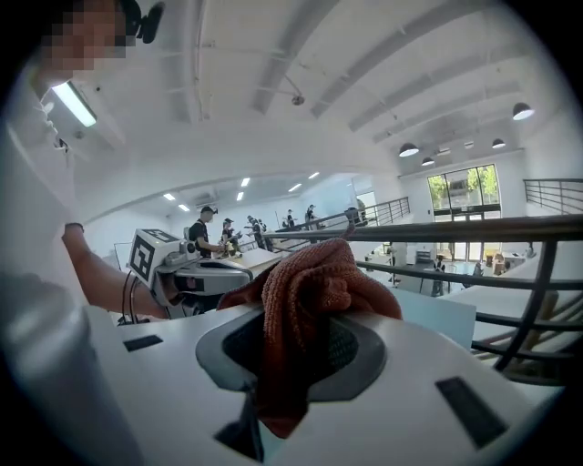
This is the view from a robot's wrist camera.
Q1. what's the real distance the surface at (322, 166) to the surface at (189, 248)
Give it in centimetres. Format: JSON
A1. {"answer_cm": 359.2}

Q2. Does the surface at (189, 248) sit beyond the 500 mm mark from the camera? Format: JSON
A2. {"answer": false}

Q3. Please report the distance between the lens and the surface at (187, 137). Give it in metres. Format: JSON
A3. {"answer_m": 1.806}

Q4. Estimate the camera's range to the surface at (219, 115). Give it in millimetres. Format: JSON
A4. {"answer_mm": 1998}

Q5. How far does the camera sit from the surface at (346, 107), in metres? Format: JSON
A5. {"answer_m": 2.745}

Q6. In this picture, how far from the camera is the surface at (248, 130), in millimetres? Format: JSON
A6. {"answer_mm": 2343}

